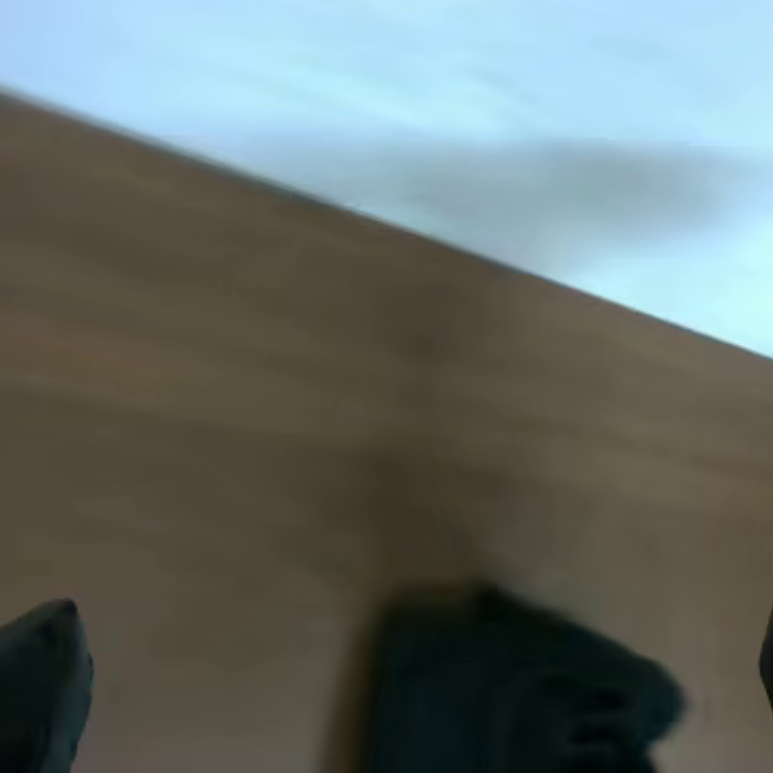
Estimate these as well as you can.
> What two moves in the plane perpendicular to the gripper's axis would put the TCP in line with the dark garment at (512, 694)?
right: 48 mm / down: 274 mm
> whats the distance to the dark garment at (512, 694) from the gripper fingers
356 mm
